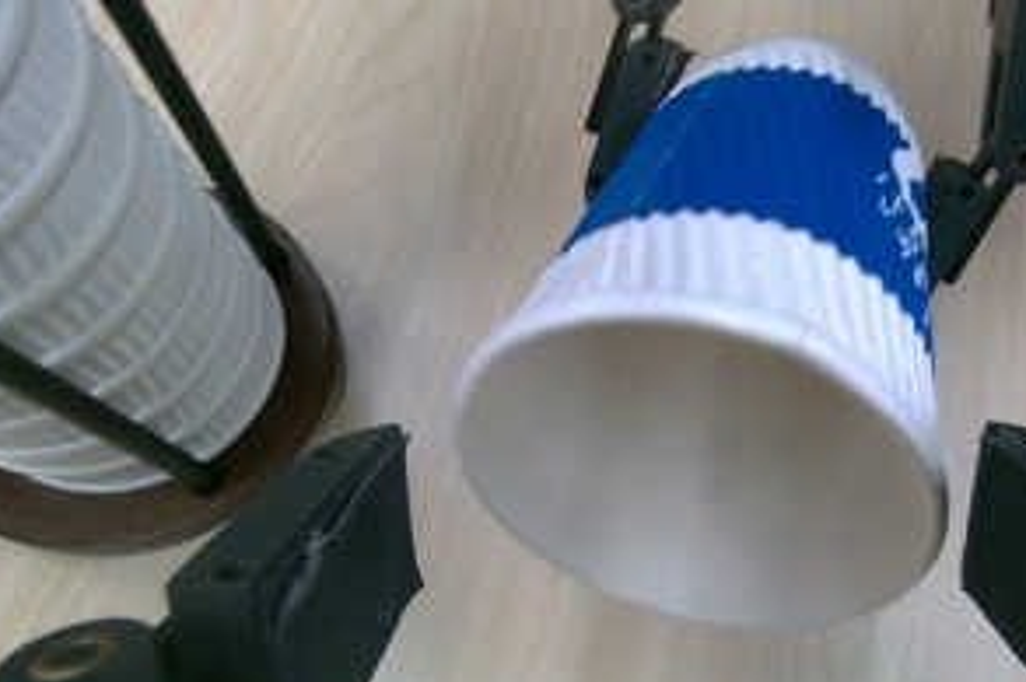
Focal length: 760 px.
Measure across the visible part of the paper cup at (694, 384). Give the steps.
Actual size ≈ 9.2 cm
Endpoints: (674, 91), (712, 622)
Size in pixels = √((712 − 674)² + (622 − 91)²) = 532 px
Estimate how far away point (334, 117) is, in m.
0.25
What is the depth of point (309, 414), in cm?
20.4
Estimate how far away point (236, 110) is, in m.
0.25
